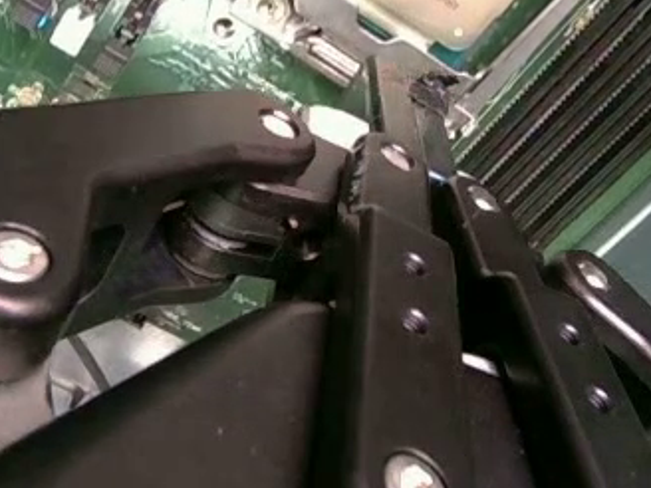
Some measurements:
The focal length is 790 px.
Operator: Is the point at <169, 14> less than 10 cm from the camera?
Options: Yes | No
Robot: No
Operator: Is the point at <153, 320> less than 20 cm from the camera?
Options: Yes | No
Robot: No
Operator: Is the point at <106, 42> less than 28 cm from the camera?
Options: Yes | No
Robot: Yes
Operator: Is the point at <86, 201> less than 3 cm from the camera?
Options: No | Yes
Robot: No
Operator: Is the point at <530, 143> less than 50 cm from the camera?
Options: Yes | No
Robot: Yes
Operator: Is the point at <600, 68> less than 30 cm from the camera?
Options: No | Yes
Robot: Yes
